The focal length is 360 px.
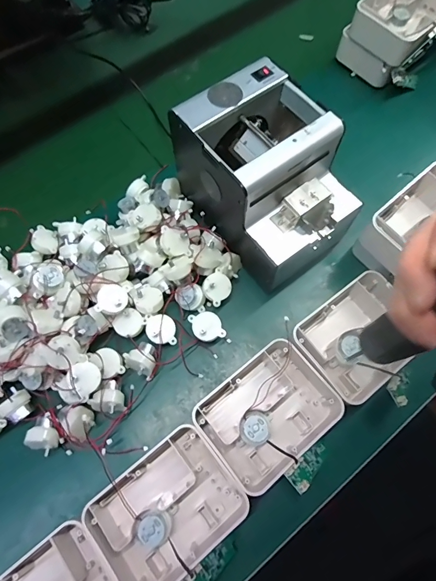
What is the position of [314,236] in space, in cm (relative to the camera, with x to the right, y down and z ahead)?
(10.2, -5.7, 37.7)

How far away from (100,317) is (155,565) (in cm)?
24.5

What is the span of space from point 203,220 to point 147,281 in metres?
0.10

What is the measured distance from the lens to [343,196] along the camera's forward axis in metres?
0.39

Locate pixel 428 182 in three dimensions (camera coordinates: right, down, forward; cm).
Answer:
(23.4, -12.0, 39.6)

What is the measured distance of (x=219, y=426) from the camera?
38.3 cm

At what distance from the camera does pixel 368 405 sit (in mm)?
383

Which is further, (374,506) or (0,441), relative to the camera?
(374,506)

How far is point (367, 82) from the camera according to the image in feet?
1.81

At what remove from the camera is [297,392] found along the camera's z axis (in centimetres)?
39.3

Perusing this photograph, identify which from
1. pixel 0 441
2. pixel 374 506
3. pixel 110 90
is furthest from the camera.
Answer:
pixel 110 90

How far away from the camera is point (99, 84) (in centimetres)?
56.9

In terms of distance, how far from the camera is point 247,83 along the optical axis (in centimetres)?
36.1

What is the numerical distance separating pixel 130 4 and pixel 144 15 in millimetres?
28

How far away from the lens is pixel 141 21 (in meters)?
0.64

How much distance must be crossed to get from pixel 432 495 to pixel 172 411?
316mm

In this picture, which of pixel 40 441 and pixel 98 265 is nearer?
pixel 40 441

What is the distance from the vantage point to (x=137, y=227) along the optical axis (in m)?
0.42

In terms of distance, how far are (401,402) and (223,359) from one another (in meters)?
0.19

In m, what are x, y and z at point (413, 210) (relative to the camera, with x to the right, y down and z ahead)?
(0.233, -0.096, 0.426)

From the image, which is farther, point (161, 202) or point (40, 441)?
point (161, 202)

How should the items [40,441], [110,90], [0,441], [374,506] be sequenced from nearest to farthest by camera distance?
[40,441] < [0,441] < [374,506] < [110,90]

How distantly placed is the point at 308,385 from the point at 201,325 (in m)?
0.14
